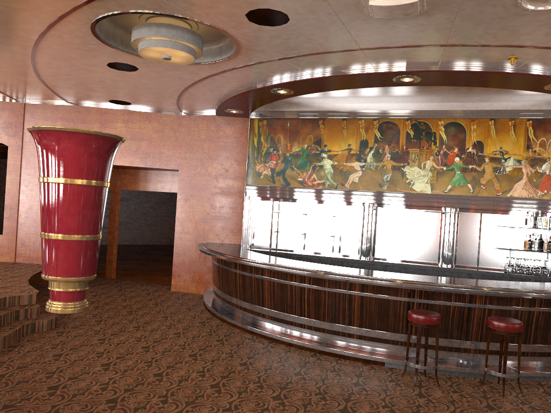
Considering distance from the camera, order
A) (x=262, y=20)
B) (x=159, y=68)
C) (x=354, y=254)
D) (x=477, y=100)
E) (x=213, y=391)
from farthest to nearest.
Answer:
(x=354, y=254) → (x=477, y=100) → (x=159, y=68) → (x=262, y=20) → (x=213, y=391)

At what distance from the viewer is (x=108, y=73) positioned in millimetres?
6999

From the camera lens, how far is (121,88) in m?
7.92

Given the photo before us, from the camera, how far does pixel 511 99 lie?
779 centimetres

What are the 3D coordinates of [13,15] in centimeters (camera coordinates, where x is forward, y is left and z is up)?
(496, 273, 206)

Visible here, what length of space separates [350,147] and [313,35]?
13.2 feet

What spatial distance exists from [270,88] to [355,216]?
3.18 m

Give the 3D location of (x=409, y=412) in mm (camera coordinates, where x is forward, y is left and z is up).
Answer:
(4341, -1217, -1812)

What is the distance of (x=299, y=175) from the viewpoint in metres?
9.14

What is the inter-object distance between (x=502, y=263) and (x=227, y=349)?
5.11 metres

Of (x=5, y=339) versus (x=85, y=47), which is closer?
(x=5, y=339)

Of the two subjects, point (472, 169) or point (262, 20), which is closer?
point (262, 20)

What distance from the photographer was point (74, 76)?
24.0 ft

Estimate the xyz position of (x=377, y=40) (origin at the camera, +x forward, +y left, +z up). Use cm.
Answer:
(500, -107, 181)

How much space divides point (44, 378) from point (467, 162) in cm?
705

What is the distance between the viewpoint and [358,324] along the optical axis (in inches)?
232

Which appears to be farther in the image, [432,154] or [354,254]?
[354,254]

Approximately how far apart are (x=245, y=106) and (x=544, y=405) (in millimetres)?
6121

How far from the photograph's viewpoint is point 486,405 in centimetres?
463

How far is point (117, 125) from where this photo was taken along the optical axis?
945cm

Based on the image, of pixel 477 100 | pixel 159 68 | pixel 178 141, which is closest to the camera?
pixel 159 68

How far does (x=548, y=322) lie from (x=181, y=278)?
6.46 meters

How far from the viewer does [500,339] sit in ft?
17.1
